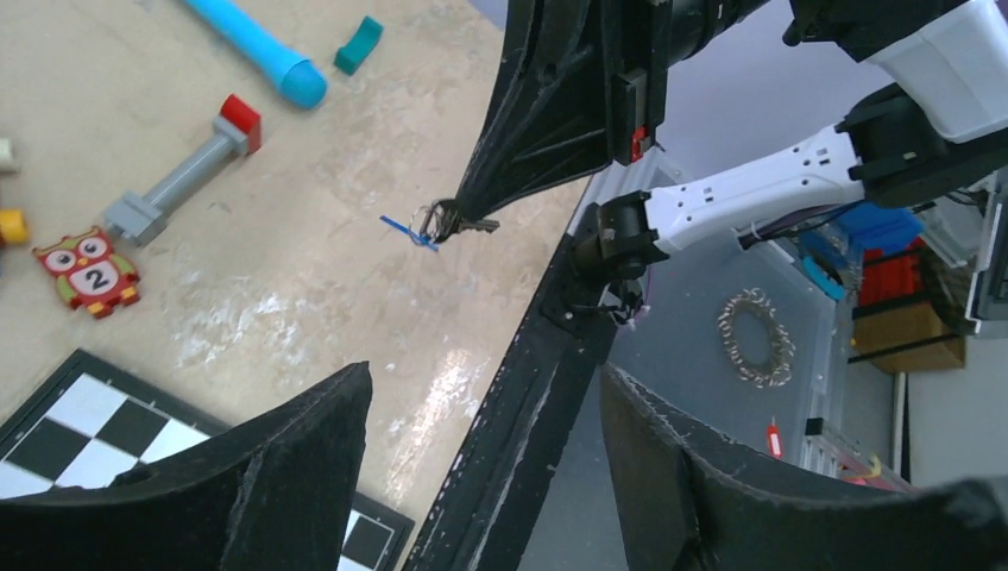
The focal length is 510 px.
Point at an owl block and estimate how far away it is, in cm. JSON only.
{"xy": [95, 274], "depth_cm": 42.0}
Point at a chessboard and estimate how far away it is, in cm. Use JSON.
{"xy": [99, 422], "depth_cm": 39.2}
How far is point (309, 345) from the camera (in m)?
0.503
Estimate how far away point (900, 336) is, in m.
2.078
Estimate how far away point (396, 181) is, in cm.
60.5
